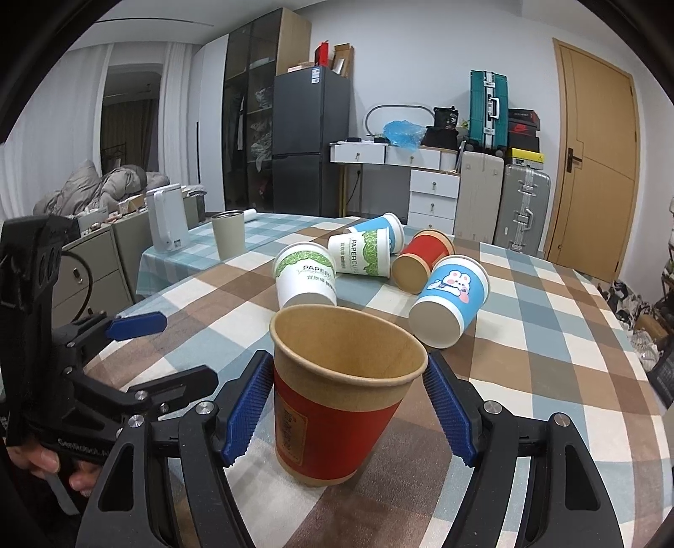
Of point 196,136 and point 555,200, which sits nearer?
point 555,200

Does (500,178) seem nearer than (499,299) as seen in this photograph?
No

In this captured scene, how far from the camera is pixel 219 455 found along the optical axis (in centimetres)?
5.6

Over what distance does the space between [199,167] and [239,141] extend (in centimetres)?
98.2

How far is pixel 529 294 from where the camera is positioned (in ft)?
1.211

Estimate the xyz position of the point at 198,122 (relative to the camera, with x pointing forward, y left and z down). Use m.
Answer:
(2.894, 2.314, -2.604)

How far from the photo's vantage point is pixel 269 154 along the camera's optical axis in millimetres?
2686

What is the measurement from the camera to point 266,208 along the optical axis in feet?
10.073

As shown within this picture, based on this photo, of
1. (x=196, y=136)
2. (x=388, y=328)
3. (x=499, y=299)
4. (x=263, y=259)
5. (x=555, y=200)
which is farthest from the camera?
(x=196, y=136)

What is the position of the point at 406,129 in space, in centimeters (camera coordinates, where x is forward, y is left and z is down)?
(185.8, -50.6, -137.5)

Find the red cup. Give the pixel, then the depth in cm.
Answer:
(337,405), 8.3 cm

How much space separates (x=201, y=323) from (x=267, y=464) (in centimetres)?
19.9

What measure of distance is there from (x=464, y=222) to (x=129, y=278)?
7.211ft

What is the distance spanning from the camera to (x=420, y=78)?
189.5 centimetres

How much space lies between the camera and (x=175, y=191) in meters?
0.772

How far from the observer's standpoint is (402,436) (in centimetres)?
16.5

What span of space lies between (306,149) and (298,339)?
255.0 cm

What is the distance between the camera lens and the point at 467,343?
262 mm
